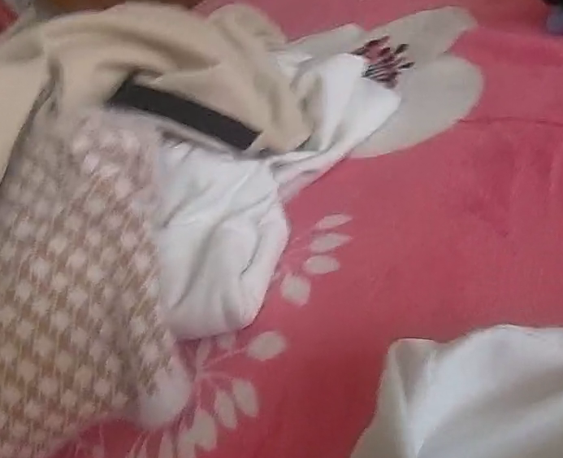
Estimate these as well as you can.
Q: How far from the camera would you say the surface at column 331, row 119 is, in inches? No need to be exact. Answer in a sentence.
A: Measured from the camera, the surface at column 331, row 119 is 13 in away.
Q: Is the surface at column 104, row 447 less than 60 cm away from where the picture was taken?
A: Yes
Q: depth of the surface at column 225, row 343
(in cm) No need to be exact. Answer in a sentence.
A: In camera coordinates, the surface at column 225, row 343 has a depth of 26 cm.
